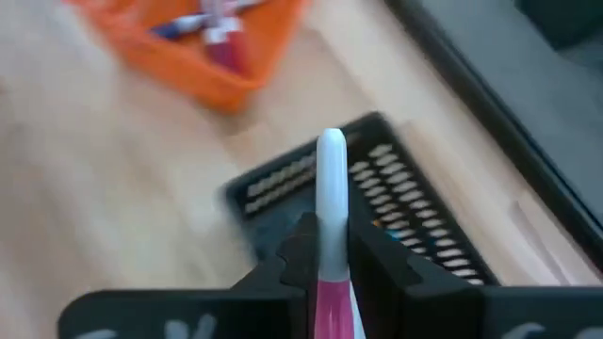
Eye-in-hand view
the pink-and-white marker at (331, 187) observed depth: 0.103 m
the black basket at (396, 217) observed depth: 0.205 m
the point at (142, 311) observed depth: 0.036 m
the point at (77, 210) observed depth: 0.169 m
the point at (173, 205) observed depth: 0.186 m
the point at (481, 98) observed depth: 0.289 m
